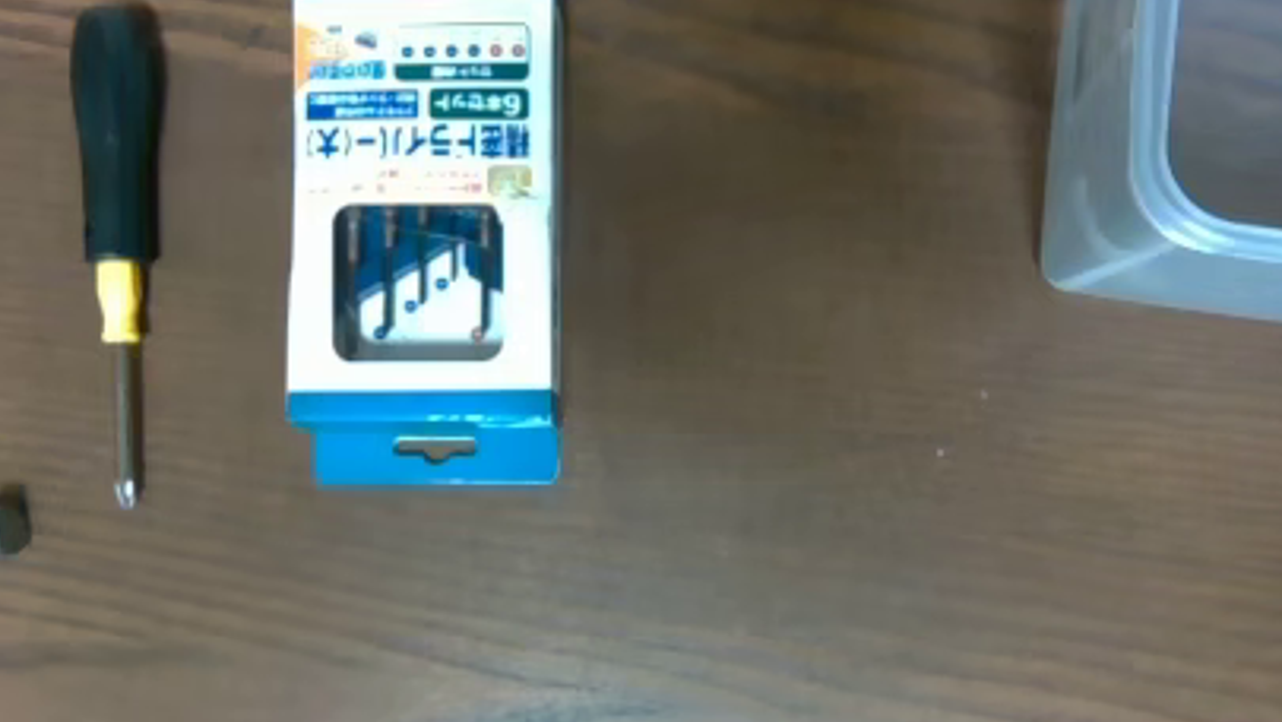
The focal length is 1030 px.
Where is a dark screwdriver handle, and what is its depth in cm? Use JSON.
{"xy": [115, 49], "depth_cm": 30.7}
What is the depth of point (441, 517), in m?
0.313
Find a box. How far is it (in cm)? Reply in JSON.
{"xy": [425, 42], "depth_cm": 29.2}
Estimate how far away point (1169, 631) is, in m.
0.302
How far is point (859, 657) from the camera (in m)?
0.306
